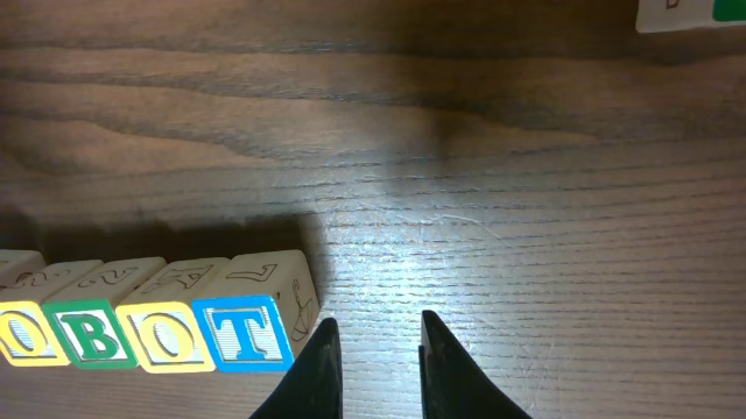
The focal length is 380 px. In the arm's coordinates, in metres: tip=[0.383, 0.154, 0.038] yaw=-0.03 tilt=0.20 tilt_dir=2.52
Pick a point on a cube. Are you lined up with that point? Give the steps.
Cube: at (78, 312)
Going straight down, the gripper lands at: (390, 264)
Gap right in the picture ~ -0.106 m
Gap up in the picture ~ -0.012 m
Picture right, in the arm's axes = (cos(yaw), sin(yaw)) = (cos(-0.03), sin(-0.03)) = (1.000, -0.030)
Picture up, in the arm's axes = (-sin(yaw), cos(yaw)) = (0.030, 1.000)
Move = gap right * picture right + gap up * picture up = -0.106 * (1.000, -0.030) + (-0.012) * (0.030, 1.000) = (-0.106, -0.009) m
Goal = tip + move = (0.383, 0.154) + (-0.106, -0.009) = (0.277, 0.145) m
Length of the move = sqrt((-0.106)**2 + (-0.009)**2) = 0.106 m
Lined up (within 0.02 m)? 0.106 >= 0.02, so no
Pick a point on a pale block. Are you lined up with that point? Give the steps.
Pale block: at (21, 262)
Going straight down, the gripper lands at: (390, 264)
Gap right in the picture ~ -0.155 m
Gap up in the picture ~ -0.008 m
Picture right, in the arm's axes = (cos(yaw), sin(yaw)) = (cos(-0.03), sin(-0.03)) = (1.000, -0.030)
Picture up, in the arm's axes = (-sin(yaw), cos(yaw)) = (0.030, 1.000)
Move = gap right * picture right + gap up * picture up = -0.155 * (1.000, -0.030) + (-0.008) * (0.030, 1.000) = (-0.155, -0.003) m
Goal = tip + move = (0.383, 0.154) + (-0.155, -0.003) = (0.228, 0.151) m
Length of the move = sqrt((-0.155)**2 + (-0.003)**2) = 0.155 m
Lined up (within 0.02 m)? 0.155 >= 0.02, so no
